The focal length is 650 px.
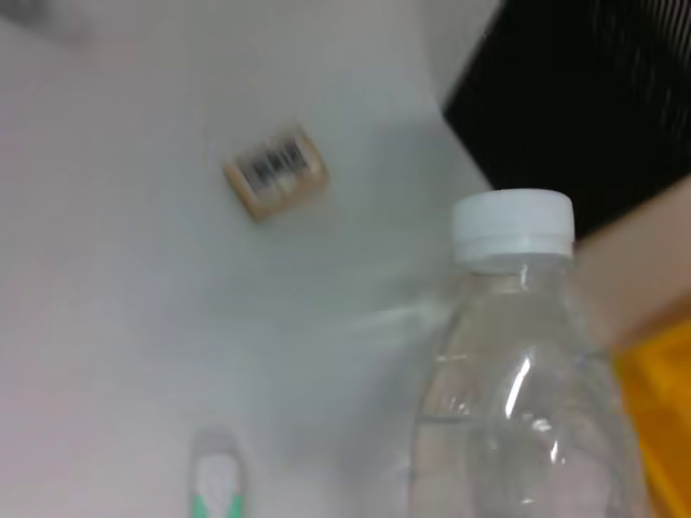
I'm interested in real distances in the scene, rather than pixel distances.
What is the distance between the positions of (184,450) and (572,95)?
167 mm

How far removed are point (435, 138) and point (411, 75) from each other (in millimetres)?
27

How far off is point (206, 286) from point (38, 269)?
0.185 ft

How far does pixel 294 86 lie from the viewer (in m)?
0.251

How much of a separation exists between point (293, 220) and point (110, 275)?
66mm

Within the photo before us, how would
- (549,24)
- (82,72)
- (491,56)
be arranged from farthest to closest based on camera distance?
(82,72) → (491,56) → (549,24)

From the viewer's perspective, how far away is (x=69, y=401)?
219mm

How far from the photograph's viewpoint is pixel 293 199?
9.39 inches

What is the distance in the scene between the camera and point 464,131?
0.250 m

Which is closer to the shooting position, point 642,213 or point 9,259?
point 9,259

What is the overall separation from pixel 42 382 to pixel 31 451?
0.022 metres

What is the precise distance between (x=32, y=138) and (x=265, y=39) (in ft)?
0.301

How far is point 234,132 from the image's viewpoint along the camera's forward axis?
244 mm

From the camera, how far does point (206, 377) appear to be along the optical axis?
227 millimetres

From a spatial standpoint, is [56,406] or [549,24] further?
[56,406]

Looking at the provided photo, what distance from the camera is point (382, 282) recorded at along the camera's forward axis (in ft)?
0.793

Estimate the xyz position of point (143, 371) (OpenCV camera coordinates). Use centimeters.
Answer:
(-7.2, 3.8, 22.4)

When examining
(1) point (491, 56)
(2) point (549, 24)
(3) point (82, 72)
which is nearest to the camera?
(2) point (549, 24)

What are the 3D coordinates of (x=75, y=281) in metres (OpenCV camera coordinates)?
(-0.096, 0.007, 0.227)

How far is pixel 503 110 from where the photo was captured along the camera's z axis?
0.221 m

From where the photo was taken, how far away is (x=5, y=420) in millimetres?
216

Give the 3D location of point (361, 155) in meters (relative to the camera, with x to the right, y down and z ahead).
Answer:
(0.003, -0.040, 0.250)
